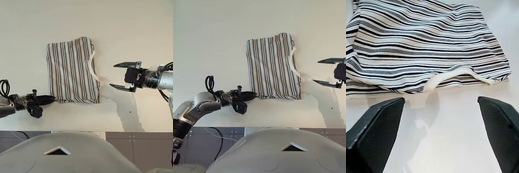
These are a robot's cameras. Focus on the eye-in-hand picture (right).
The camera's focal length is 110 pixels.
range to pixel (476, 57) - 25.2 cm.
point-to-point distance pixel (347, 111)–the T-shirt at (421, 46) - 15.5 cm.
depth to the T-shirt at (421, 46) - 21.7 cm.
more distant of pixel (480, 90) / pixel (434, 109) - Pixel (480, 90).
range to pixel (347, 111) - 14.8 cm.
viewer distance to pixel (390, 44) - 19.3 cm.
